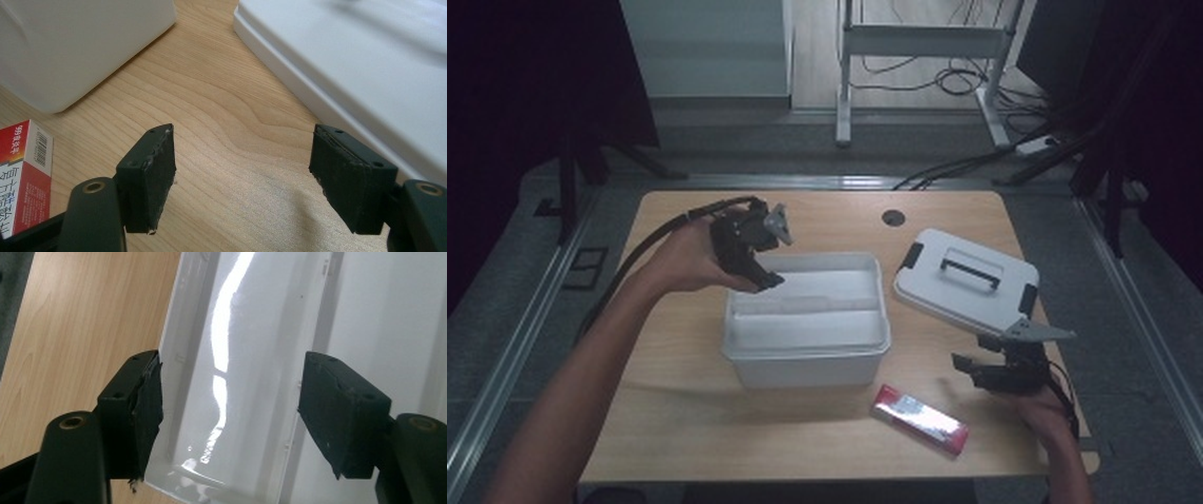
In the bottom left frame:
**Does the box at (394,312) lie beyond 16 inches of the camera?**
No.

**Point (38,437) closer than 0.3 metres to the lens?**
No.

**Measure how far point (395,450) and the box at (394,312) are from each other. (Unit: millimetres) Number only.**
119

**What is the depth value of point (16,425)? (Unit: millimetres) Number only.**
368

